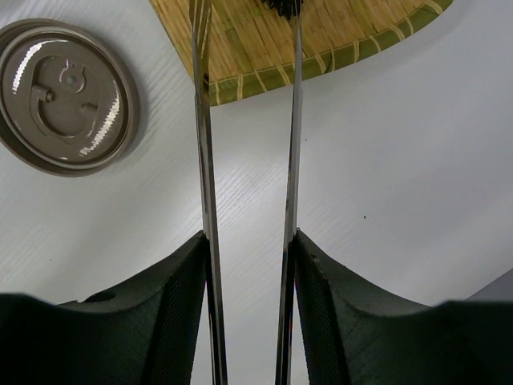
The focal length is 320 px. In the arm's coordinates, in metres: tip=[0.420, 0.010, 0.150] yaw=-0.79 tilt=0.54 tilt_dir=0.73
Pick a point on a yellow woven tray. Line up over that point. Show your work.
Yellow woven tray: at (345, 31)
Going straight down, the gripper lands at: (245, 168)
Offset right in the picture ≈ 0.070 m
Offset up in the picture ≈ 0.104 m
Picture right, in the arm's axes = (cos(yaw), sin(yaw)) = (cos(-0.79), sin(-0.79)) = (0.704, -0.710)
Picture up, in the arm's axes = (-sin(yaw), cos(yaw)) = (0.710, 0.704)
Move = offset right × picture right + offset up × picture up = 0.070 × (0.704, -0.710) + 0.104 × (0.710, 0.704) = (0.123, 0.024) m
Target = tip + move = (0.420, 0.010) + (0.123, 0.024) = (0.543, 0.034) m
Distance to move = √(0.123² + 0.024²) = 0.125 m
Lined up already (within 0.02 m)? 0.125 ≥ 0.02, so no
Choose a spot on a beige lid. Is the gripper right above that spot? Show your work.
Beige lid: at (70, 99)
Going straight down, the gripper lands at: (245, 168)
Offset right in the picture ≈ -0.141 m
Offset up in the picture ≈ 0.057 m
Picture right, in the arm's axes = (cos(yaw), sin(yaw)) = (cos(-0.79), sin(-0.79)) = (0.704, -0.710)
Picture up, in the arm's axes = (-sin(yaw), cos(yaw)) = (0.710, 0.704)
Move = offset right × picture right + offset up × picture up = -0.141 × (0.704, -0.710) + 0.057 × (0.710, 0.704) = (-0.059, 0.140) m
Target = tip + move = (0.420, 0.010) + (-0.059, 0.140) = (0.361, 0.150) m
Distance to move = √((-0.059)² + 0.140²) = 0.152 m
Lined up (within 0.02 m)? 0.152 ≥ 0.02, so no
